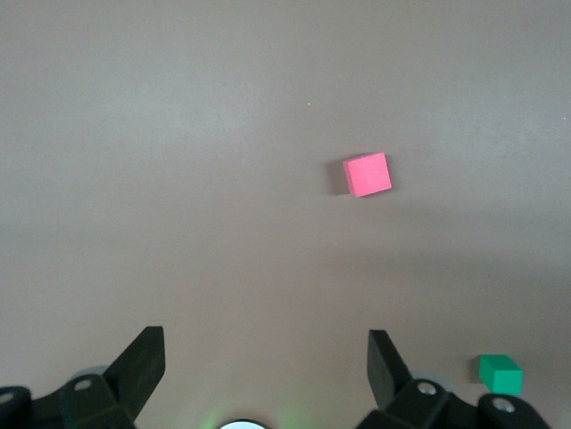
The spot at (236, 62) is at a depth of 587 millimeters.
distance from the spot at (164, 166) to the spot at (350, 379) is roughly 544 millimeters
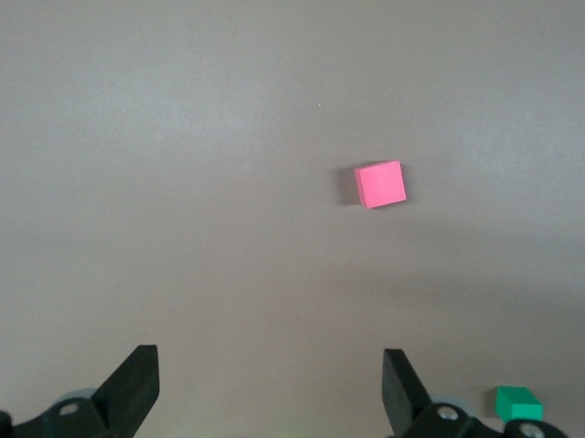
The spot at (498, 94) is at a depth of 589 millimeters.
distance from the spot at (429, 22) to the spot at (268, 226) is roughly 402 millimeters
